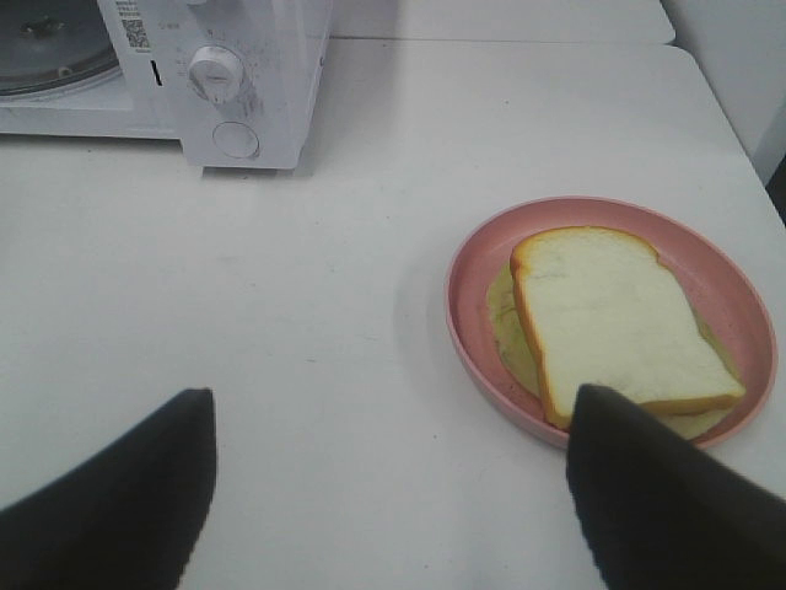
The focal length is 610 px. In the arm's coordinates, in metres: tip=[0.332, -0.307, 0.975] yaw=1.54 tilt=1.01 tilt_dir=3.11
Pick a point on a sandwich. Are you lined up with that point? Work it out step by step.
Sandwich: pixel (617, 320)
Going straight down, the gripper lands: below the picture
Gap right in the picture ≈ 0.142 m
Gap up in the picture ≈ 0.151 m
Picture right, in the arm's axes = (cos(yaw), sin(yaw)) = (cos(1.54), sin(1.54)) = (0.031, 1.000)
Picture up, in the arm's axes = (-sin(yaw), cos(yaw)) = (-1.000, 0.031)
Move = gap right × picture right + gap up × picture up = 0.142 × (0.031, 1.000) + 0.151 × (-1.000, 0.031) = (-0.147, 0.147) m
Goal = tip + move = (0.332, -0.307) + (-0.147, 0.147) = (0.185, -0.160) m
Length of the move = √((-0.147)² + 0.147²) = 0.208 m
Lined up (within 0.02 m)? 0.208 ≥ 0.02, so no
